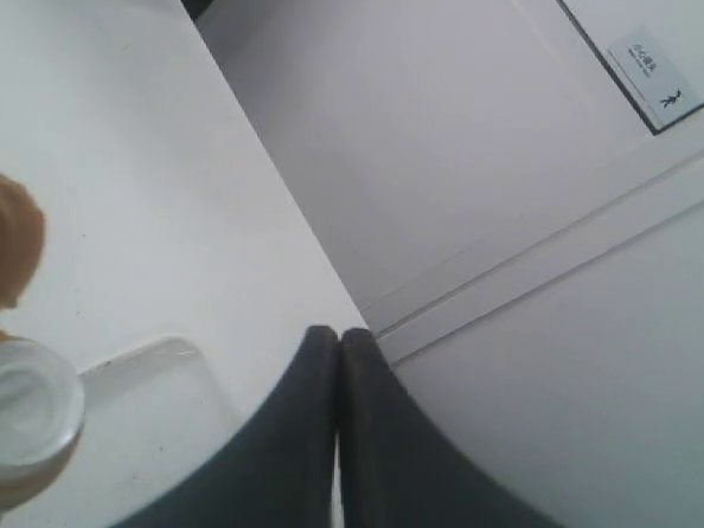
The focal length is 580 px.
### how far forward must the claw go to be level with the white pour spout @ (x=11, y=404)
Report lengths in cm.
About 0.6 centimetres.

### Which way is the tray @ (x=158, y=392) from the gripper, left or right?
Left.

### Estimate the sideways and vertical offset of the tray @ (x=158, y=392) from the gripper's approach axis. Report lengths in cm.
13.1 centimetres to the left, then 20.2 centimetres down.

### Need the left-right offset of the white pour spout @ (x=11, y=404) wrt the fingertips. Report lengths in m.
0.071 metres to the left.

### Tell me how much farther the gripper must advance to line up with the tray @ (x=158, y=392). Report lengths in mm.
About 263 millimetres.

